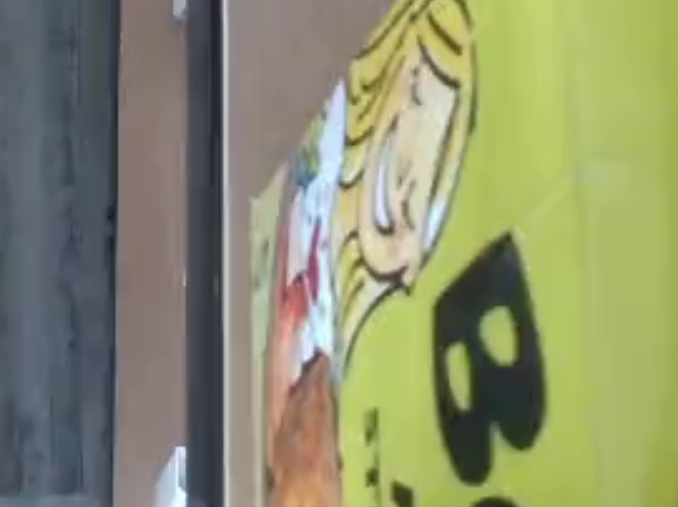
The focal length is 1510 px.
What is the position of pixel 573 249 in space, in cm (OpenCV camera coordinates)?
(1.9, 0.0, 12.6)

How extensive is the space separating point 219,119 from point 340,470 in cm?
11.4

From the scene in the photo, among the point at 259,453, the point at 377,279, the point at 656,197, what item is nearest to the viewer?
the point at 656,197

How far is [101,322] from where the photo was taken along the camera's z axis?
1.00 meters

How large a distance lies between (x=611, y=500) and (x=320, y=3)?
0.18 meters

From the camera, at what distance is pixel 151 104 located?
0.97 meters

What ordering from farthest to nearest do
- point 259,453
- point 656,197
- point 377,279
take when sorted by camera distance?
point 259,453 > point 377,279 > point 656,197

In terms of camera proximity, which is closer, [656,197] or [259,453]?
[656,197]

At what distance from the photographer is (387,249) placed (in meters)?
0.18

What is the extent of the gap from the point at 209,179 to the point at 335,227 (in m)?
0.10

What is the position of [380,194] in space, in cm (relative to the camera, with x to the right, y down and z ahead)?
(0.5, -0.7, 18.3)

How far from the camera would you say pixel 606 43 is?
0.13 metres

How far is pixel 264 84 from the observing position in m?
0.28

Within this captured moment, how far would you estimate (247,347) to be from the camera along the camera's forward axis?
10.69 inches

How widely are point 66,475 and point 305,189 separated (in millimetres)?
783

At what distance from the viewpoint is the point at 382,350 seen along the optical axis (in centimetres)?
17.8

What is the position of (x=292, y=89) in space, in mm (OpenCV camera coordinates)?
(-9, -31, 285)

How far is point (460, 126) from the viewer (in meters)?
0.15

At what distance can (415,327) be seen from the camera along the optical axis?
0.543ft

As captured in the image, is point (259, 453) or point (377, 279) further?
point (259, 453)

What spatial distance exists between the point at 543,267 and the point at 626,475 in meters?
0.02

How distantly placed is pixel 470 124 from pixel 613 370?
3.7 cm
